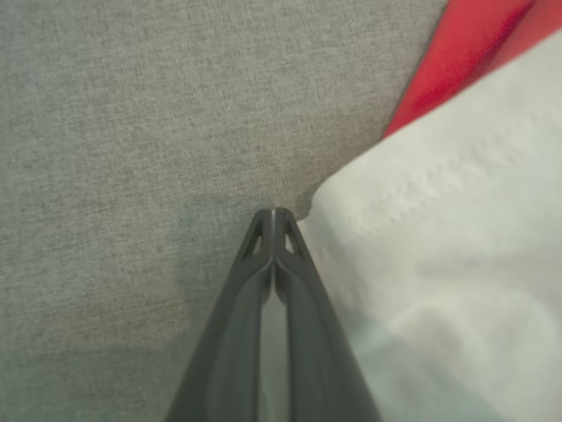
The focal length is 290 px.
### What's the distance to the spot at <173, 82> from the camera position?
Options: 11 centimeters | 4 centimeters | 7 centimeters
11 centimeters

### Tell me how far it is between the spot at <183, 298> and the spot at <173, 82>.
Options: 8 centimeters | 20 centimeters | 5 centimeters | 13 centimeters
8 centimeters

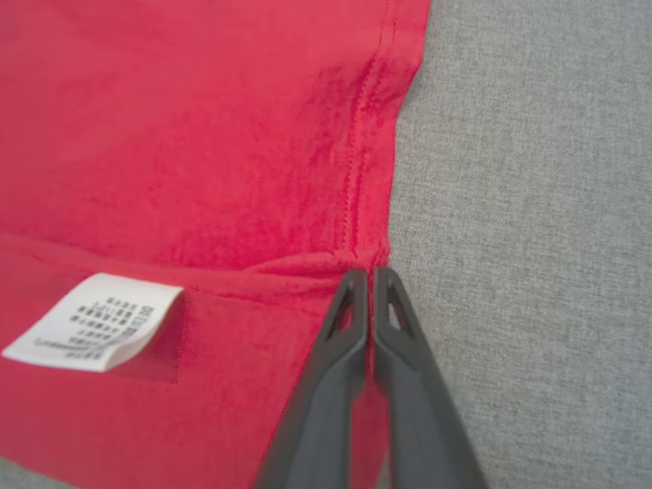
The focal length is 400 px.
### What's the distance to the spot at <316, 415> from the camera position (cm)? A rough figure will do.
6 centimeters

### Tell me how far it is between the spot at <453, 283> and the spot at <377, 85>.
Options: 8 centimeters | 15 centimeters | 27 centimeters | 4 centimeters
8 centimeters

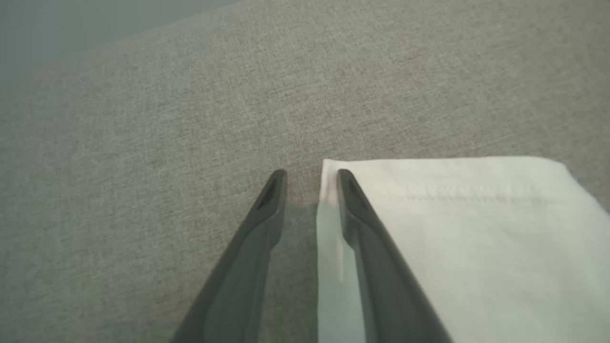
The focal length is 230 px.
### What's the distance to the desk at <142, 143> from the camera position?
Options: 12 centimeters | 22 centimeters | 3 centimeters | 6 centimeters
12 centimeters

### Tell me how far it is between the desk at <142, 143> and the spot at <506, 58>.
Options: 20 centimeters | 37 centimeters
20 centimeters

